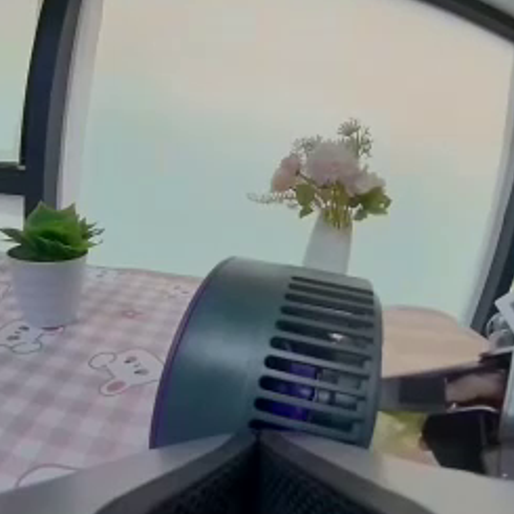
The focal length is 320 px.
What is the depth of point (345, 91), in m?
0.916
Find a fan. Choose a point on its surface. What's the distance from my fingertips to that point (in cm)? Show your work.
Where the fingertips would meet: pixel (276, 423), depth ~ 11.0 cm
Fan: pixel (288, 355), depth ~ 12.4 cm
Forward = object depth - fingertip depth = 12.4 - 11.0 = 1.4 cm
Right of the fingertips ~ 0.5 cm
Down from the fingertips ~ -2.2 cm
Straight-line distance = sqrt(forward**2 + right**2 + down**2) = sqrt(1.4**2 + 0.5**2 + (-2.2)**2) = 2.7 cm
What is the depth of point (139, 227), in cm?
103.7
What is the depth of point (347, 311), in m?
0.134
